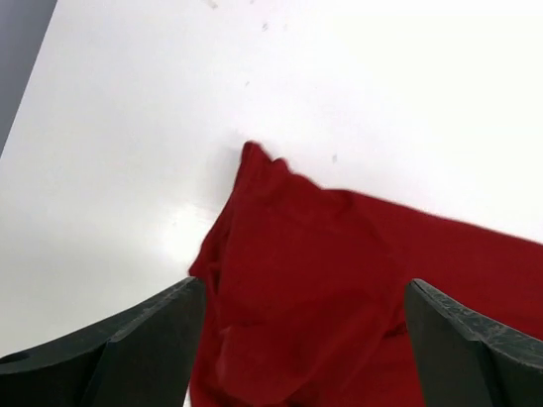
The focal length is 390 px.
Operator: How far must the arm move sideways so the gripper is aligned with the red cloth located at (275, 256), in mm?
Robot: Left 32 millimetres
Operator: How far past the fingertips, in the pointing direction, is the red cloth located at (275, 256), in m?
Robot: Approximately 0.121 metres
